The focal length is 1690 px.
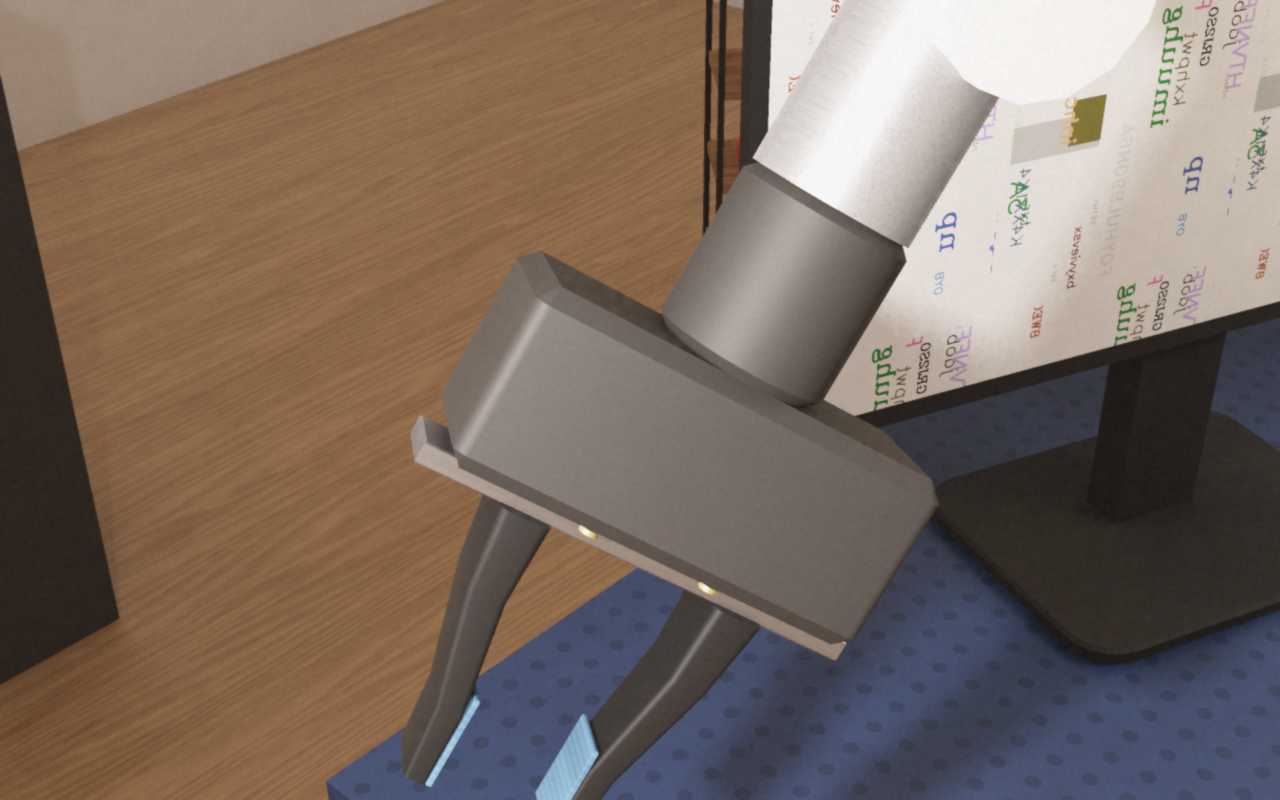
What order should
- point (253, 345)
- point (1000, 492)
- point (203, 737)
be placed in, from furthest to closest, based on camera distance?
point (253, 345)
point (203, 737)
point (1000, 492)

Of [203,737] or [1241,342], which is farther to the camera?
[203,737]

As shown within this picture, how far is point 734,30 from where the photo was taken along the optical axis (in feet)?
14.353

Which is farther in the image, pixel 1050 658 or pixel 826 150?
pixel 1050 658

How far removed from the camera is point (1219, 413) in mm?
1041

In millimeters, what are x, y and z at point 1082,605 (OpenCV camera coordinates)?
(232, 108, 884)

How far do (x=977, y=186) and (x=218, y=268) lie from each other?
2.684 m

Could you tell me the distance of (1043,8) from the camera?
14.66 inches

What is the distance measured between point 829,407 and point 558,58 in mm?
3881

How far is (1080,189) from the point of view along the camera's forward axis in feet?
2.606

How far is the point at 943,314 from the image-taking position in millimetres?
796

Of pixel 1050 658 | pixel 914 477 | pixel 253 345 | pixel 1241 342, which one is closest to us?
pixel 914 477

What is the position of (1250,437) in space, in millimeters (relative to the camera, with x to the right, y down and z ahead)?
(369, 23, 1018)

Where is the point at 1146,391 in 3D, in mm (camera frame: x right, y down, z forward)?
(271, -5, 901)

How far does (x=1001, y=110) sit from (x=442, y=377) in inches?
87.50

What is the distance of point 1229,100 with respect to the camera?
0.808m

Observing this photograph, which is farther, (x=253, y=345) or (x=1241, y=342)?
(x=253, y=345)

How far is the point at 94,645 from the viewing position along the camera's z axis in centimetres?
231.8

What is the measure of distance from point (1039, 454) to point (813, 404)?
628 mm

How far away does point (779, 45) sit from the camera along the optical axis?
684 millimetres

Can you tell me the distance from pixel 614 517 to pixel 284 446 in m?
2.406

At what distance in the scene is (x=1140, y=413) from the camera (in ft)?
2.978

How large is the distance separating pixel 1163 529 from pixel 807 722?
0.254m
